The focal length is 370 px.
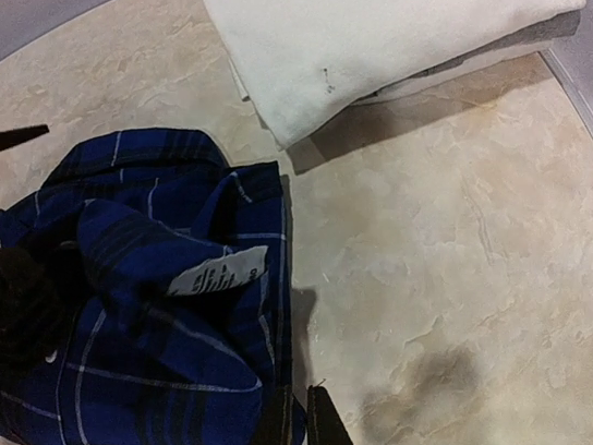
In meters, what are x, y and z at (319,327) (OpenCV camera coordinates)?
(0.014, 0.065, 0.223)

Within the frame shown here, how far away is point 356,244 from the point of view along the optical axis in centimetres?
23.7

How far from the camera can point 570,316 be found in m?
0.200

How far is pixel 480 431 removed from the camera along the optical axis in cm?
18.7

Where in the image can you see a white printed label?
[217, 272]

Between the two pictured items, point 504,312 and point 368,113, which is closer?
point 504,312

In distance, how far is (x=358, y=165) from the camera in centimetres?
25.5

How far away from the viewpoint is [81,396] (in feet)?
0.520

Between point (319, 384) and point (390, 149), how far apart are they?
164 mm

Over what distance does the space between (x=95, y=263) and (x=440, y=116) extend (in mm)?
249

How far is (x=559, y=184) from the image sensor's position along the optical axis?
0.755 ft

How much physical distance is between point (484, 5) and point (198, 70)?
9.36 inches

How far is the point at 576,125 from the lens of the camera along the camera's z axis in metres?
0.243

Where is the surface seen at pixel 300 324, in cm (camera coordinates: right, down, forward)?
(0.2, 6.3, 22.5)

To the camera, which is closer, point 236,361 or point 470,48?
point 236,361

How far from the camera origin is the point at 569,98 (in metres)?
0.252

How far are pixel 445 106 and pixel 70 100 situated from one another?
35.4cm

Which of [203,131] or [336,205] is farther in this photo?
[203,131]
